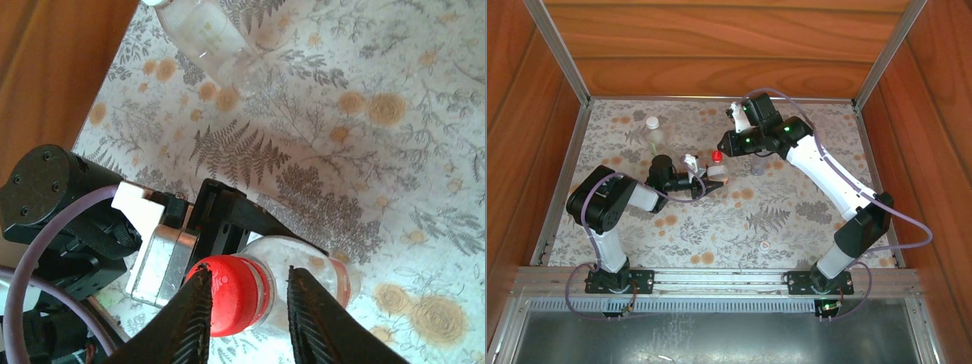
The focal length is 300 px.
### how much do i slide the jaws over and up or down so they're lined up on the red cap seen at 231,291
Left by 0.007 m, then down by 0.013 m.

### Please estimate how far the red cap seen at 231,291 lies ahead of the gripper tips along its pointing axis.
Around 0.009 m.

